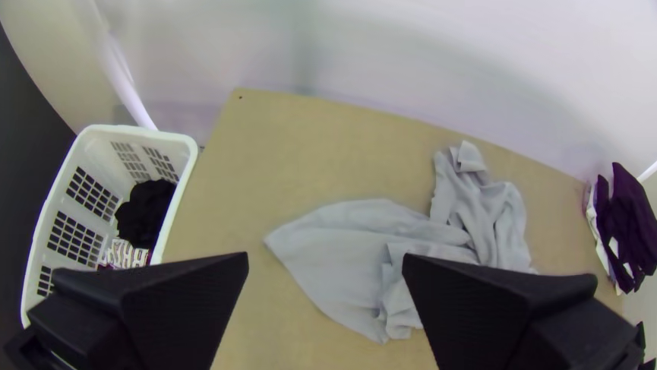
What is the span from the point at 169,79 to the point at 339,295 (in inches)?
26.01

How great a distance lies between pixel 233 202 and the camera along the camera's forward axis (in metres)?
0.392

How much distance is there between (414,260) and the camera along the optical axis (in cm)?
9.8

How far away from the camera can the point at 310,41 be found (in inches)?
18.69

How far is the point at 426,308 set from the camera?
0.085 meters

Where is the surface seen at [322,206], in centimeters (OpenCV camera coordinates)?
(-0.9, 3.3, 40.2)

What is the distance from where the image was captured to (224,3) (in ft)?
1.265

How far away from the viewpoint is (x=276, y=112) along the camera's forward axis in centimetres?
47.9

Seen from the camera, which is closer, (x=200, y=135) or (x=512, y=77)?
(x=512, y=77)

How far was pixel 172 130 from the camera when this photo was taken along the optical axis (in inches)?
30.10

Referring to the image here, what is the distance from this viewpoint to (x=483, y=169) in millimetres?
419

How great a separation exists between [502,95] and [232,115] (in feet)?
1.935

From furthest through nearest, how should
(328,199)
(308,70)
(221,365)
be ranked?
1. (308,70)
2. (328,199)
3. (221,365)

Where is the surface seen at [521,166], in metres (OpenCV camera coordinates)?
(0.446, -0.048, 0.485)

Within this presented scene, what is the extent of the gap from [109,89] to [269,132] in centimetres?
60.2

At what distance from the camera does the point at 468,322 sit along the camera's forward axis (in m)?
0.061

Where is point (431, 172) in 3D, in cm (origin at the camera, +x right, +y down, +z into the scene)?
(18.5, -2.3, 44.8)

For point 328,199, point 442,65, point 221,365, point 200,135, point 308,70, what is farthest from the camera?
point 200,135

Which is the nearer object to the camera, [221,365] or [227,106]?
[221,365]

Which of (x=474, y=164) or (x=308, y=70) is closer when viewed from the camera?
(x=474, y=164)

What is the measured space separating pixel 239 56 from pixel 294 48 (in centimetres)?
12.8

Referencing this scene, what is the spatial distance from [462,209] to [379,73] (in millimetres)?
324

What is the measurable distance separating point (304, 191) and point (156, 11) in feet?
1.646
